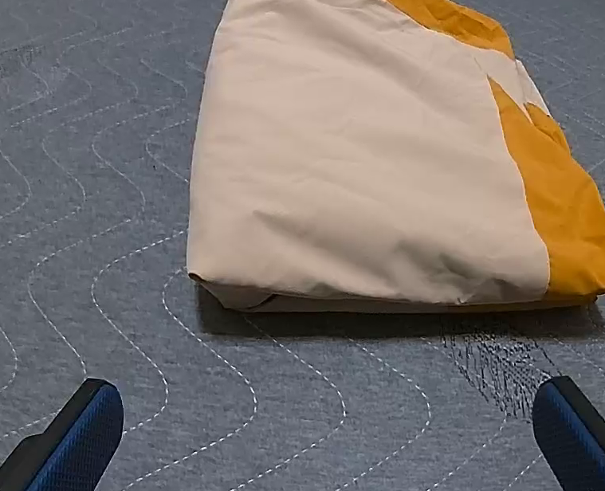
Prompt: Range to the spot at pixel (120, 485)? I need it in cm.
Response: ~22.9 cm

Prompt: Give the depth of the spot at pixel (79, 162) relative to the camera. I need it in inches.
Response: ~14.9 in

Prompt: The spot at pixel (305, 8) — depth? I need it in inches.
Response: ~15.6 in

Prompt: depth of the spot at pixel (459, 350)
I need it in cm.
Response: ~30.0 cm

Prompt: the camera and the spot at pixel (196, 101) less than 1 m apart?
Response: yep

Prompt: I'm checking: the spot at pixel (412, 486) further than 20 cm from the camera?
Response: yep

